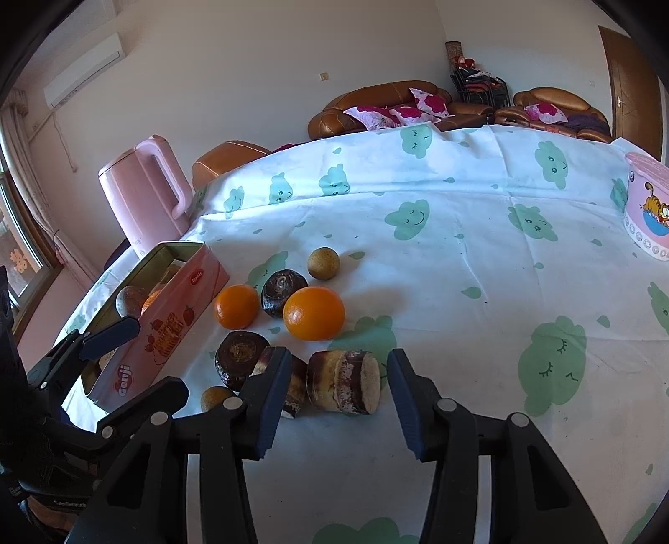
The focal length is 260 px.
Compared with the pink kettle @ (145, 186), which side is the orange @ (314, 314) on in the image, left or right?
[1] left [2] right
Answer: 2
Is the orange @ (314, 314) narrow enough for the jaws at an opening of 2 centimeters?
[1] Yes [2] No
Answer: 2
Along the camera's depth axis, is the pink kettle @ (145, 186) closer or farther than the orange @ (314, 314)?
[1] farther [2] closer
Answer: 1
With respect to the pink kettle @ (145, 186), where is the brown fruit @ (238, 354) in depth from the camera: closer or farther?
[1] farther [2] closer
Answer: 2
